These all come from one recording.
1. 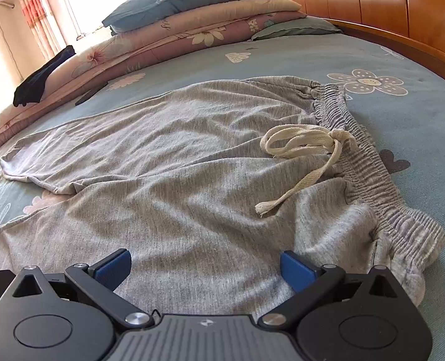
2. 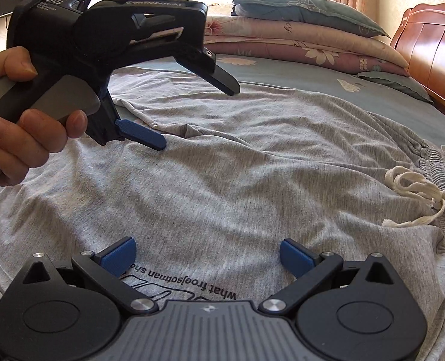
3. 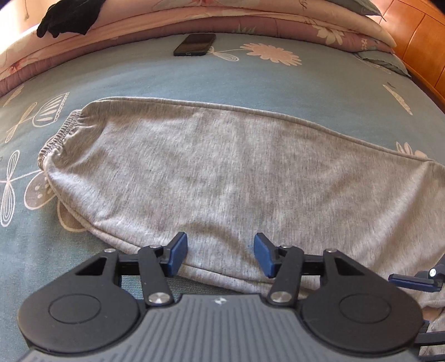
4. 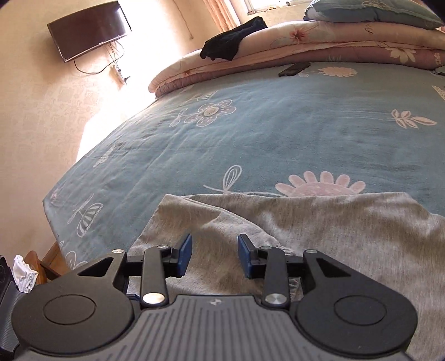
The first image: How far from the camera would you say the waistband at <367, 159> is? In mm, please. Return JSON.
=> {"value_mm": 164}
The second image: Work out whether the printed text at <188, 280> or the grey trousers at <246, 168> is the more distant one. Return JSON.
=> {"value": "grey trousers"}
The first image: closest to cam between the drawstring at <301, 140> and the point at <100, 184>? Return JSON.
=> {"value": "drawstring at <301, 140>"}
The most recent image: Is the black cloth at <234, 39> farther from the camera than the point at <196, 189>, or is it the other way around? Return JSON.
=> {"value": "black cloth at <234, 39>"}
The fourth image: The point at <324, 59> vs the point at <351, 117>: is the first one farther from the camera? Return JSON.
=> {"value": true}
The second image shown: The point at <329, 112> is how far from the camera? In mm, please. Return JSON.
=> {"value_mm": 314}
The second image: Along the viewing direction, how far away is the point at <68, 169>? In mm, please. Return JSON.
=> {"value_mm": 218}
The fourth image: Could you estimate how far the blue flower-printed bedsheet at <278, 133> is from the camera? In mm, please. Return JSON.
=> {"value_mm": 375}
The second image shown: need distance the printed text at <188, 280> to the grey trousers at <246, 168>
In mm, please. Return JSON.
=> {"value_mm": 120}
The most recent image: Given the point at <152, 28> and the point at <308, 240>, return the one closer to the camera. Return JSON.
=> {"value": "point at <308, 240>"}
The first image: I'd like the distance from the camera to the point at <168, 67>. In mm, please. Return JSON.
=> {"value_mm": 674}
